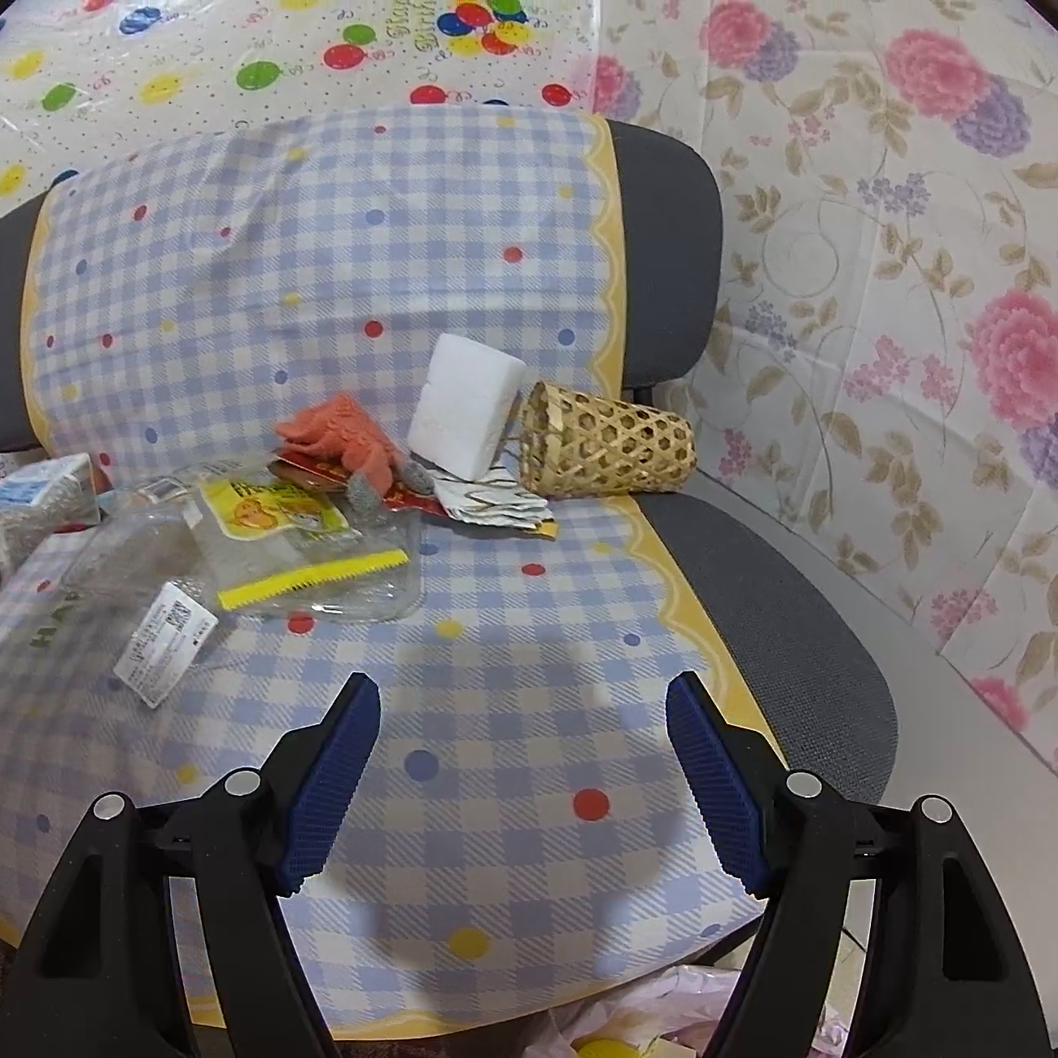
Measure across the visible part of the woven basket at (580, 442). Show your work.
Real size ~ 7.8 cm
Opposite edges: (595, 495), (618, 401)
Size in pixels = sqrt((618 - 595)**2 + (495 - 401)**2) = 97 px
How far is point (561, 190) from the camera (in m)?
0.343
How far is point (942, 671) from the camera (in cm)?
34.3
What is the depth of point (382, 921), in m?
0.145
